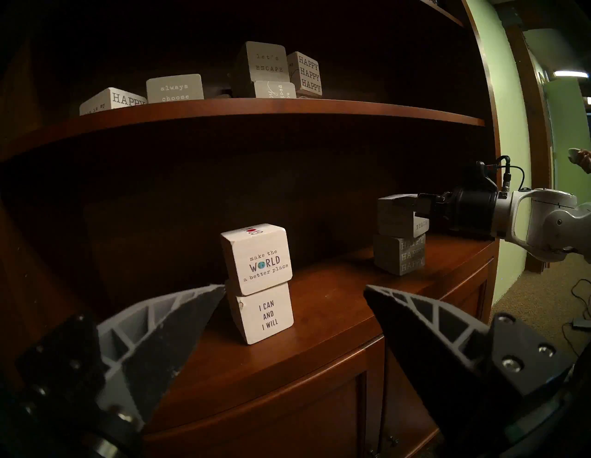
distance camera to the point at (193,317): 3.4 inches
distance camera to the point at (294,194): 22.3 inches
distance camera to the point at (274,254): 11.9 inches
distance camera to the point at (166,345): 2.8 inches
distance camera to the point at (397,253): 16.6 inches
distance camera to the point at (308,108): 9.9 inches
